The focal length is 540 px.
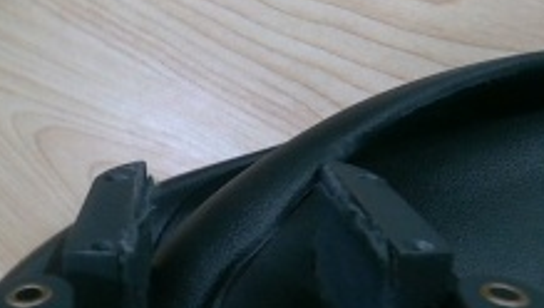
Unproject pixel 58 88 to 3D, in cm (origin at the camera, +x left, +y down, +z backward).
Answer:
(8.4, -2.6, -20.5)

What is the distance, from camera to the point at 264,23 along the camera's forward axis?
208 mm

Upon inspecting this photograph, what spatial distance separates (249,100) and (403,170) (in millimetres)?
59

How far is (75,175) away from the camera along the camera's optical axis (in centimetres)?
18.4

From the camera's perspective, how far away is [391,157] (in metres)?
0.16

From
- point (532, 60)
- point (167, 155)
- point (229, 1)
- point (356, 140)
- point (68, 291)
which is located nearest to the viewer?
point (68, 291)

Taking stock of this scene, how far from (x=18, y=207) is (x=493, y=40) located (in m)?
0.17

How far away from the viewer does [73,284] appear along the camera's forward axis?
0.07 m

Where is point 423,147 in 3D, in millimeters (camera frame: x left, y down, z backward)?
(-42, -2, -162)

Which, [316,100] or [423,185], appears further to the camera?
[316,100]

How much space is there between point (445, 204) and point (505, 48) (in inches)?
2.58

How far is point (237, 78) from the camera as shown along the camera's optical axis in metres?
0.20

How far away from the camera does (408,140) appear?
0.16 meters

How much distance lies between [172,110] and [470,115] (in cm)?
9.6

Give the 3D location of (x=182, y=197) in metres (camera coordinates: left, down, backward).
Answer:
(0.027, 0.013, -0.162)

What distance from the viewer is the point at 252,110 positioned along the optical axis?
18.9 centimetres

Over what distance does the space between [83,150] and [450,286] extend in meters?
0.15

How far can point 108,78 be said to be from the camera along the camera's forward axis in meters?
0.20

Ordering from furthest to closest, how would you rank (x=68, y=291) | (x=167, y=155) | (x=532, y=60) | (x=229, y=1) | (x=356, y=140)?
(x=229, y=1), (x=167, y=155), (x=532, y=60), (x=356, y=140), (x=68, y=291)

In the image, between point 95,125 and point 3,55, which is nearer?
point 95,125

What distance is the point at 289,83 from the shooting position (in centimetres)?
19.3

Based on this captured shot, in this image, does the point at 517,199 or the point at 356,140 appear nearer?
the point at 356,140

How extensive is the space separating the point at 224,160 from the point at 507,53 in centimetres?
9.8
